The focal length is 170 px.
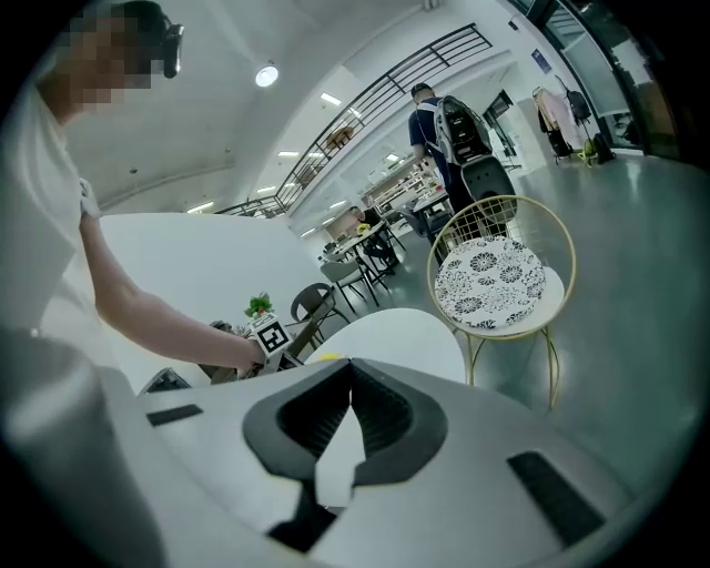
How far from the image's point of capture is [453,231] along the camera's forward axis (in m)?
0.69

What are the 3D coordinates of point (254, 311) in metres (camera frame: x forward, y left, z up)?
(1.010, 0.649, -0.203)

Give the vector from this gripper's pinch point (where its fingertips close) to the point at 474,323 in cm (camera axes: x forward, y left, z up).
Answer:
(34.4, -38.7, -8.1)

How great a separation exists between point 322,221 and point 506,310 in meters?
5.82

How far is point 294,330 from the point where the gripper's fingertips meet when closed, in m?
0.96

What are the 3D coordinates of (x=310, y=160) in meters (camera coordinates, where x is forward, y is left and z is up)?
(4.780, 1.411, 3.985)

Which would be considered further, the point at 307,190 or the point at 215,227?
the point at 307,190

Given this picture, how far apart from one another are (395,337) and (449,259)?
0.48m

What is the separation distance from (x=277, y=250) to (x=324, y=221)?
8.934ft

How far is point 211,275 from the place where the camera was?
2.15 metres

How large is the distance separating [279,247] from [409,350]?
11.571 feet

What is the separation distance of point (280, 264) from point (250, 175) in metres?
4.34

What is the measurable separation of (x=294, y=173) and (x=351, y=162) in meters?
2.27

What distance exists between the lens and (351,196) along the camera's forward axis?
4.56 metres

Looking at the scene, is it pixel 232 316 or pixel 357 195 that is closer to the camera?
pixel 232 316

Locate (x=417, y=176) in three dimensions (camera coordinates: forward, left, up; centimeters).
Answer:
(378.7, -168.1, 268.4)

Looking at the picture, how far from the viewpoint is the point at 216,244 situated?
93.06 inches

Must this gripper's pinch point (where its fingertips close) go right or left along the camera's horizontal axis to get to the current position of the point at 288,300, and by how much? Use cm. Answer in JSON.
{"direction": "left", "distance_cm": 118.0}

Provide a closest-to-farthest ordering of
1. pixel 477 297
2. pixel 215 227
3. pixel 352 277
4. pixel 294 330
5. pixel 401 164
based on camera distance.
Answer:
pixel 477 297 → pixel 294 330 → pixel 352 277 → pixel 215 227 → pixel 401 164

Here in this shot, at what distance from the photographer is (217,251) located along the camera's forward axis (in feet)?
7.69

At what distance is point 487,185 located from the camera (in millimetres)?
855

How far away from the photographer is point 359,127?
380.1 centimetres

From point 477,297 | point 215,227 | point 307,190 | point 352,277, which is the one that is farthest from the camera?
point 307,190

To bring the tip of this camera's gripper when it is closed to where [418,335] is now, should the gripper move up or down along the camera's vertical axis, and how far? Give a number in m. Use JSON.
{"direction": "down", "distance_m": 0.069}

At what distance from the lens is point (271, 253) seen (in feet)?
10.27

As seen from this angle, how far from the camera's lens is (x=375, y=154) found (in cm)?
383.4

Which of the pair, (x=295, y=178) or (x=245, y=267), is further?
(x=295, y=178)
